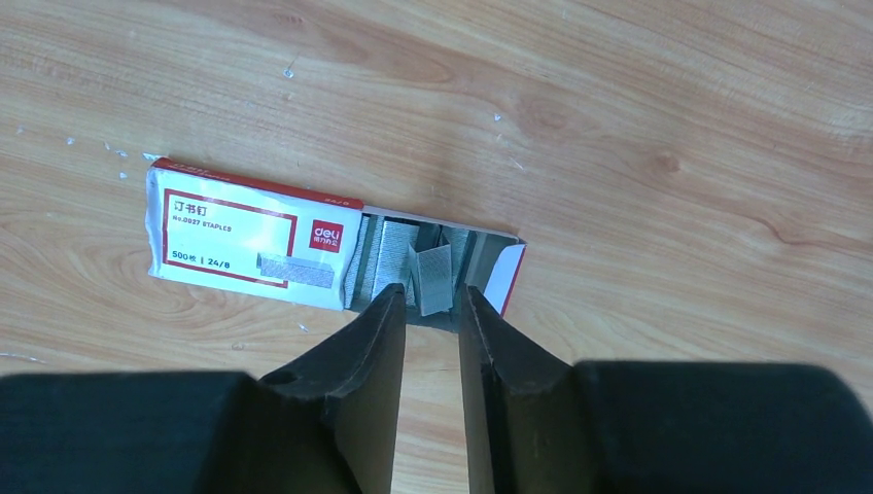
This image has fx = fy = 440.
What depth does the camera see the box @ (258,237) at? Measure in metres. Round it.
~0.15 m.

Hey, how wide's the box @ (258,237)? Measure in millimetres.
~40 mm.

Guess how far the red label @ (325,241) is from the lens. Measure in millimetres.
~148 mm.

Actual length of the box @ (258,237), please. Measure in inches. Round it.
~5 in.

